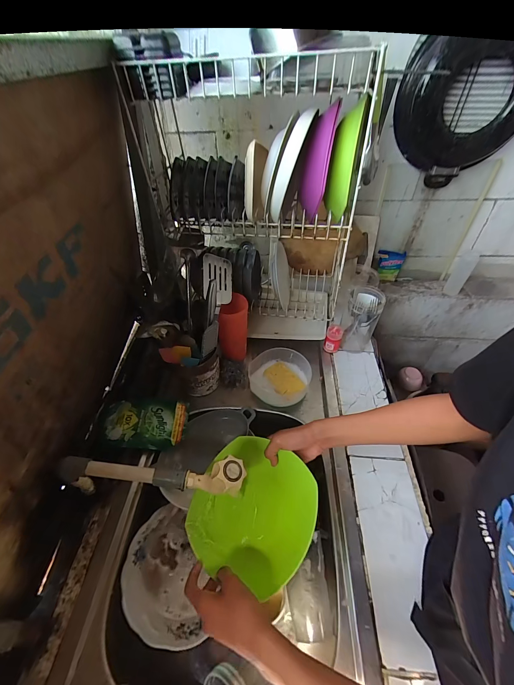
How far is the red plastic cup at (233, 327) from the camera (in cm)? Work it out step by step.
Endpoints: (235, 292), (231, 360)
Actual size ~ 17.7 cm
Apparent size = sqrt((235 - 231)**2 + (360 - 292)**2) = 68 px
Focal length ~ 280 px
Depth = focal length * actual size / apparent size = 280 * 17.7 / 68 = 72.9 cm
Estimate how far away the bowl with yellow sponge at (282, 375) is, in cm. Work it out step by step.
Endpoints: (248, 375), (312, 375)
Actual size ~ 16.0 cm
Apparent size = 312 - 248 = 64 px
Depth = focal length * actual size / apparent size = 280 * 16.0 / 64 = 70.0 cm
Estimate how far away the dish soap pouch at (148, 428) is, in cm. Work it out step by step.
Endpoints: (100, 424), (184, 427)
Actual size ~ 19.2 cm
Apparent size = sqrt((184 - 100)**2 + (427 - 424)**2) = 84 px
Depth = focal length * actual size / apparent size = 280 * 19.2 / 84 = 64.0 cm
